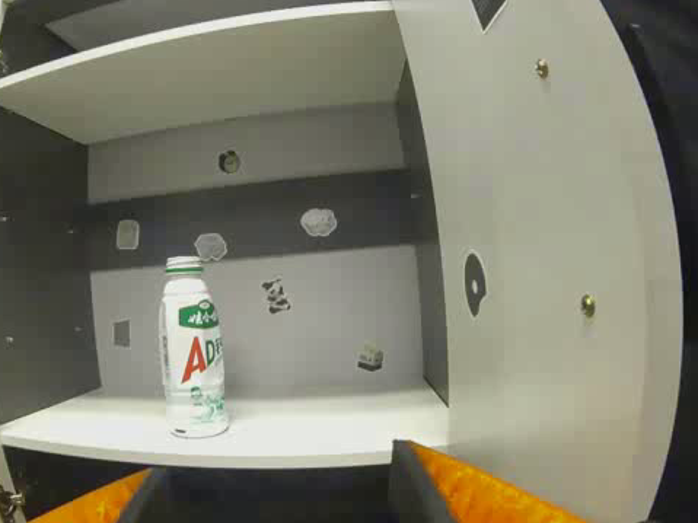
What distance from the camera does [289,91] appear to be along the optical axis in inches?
20.17

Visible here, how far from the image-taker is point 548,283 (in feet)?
0.513

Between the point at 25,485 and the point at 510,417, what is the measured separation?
19.68 inches

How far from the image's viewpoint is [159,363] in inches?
23.62

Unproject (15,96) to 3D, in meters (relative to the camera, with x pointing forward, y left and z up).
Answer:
(0.381, 0.353, 0.211)

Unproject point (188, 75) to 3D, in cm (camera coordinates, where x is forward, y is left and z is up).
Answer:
(43.1, 15.9, 22.4)

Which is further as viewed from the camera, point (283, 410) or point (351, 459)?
point (283, 410)

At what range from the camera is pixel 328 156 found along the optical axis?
60.6cm

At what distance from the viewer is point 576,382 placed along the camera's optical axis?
0.133 metres

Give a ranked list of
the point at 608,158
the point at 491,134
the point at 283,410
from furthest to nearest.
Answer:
the point at 283,410, the point at 491,134, the point at 608,158

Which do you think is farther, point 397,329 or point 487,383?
point 397,329

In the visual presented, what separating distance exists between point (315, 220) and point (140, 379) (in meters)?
0.358

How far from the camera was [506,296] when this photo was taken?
202 mm

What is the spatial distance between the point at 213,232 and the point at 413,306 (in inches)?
11.35

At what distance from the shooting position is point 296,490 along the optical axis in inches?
22.07

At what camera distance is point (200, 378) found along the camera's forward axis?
1.253 feet

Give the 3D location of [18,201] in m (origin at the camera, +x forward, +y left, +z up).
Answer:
(0.433, 0.375, 0.082)

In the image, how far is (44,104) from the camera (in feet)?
1.378

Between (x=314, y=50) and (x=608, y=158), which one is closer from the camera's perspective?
(x=608, y=158)

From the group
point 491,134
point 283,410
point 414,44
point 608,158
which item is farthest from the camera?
point 283,410

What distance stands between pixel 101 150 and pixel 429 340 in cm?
55.3

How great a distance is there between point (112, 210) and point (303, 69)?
14.31 inches

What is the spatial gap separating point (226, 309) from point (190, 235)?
0.126m
